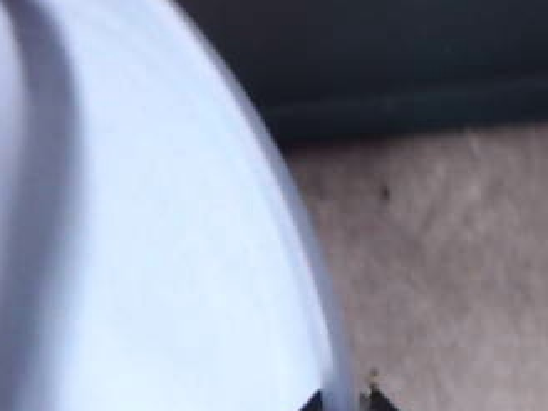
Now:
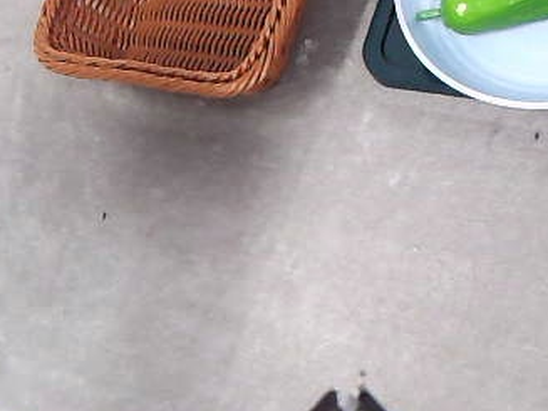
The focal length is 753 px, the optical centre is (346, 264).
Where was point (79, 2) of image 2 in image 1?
out of view
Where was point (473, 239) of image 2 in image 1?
hidden
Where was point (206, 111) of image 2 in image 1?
out of view
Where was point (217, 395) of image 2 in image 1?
out of view
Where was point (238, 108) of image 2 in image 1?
out of view
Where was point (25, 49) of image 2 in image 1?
out of view
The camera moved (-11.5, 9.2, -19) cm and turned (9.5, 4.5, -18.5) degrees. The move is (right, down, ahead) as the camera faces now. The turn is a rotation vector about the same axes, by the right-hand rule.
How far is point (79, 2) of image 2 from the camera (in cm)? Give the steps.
Match in image 1: out of view, so can't triangulate
Depth ~ 52.6 cm
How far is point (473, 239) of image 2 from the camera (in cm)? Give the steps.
Match in image 1: hidden, so can't triangulate
Depth ~ 42.9 cm
